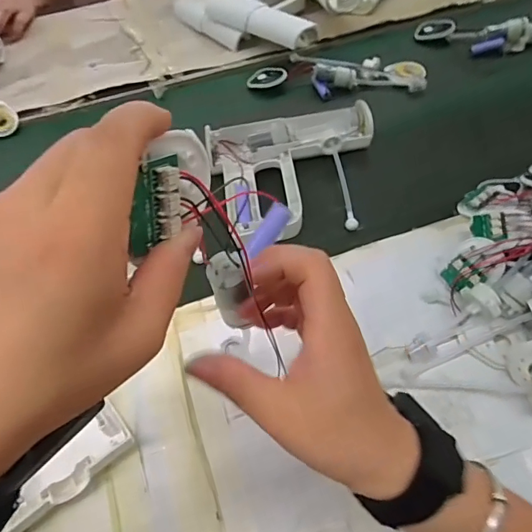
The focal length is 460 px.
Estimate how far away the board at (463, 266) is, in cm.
44.6
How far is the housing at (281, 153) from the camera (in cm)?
56.9
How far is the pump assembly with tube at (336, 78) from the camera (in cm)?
68.8
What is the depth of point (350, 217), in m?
0.549
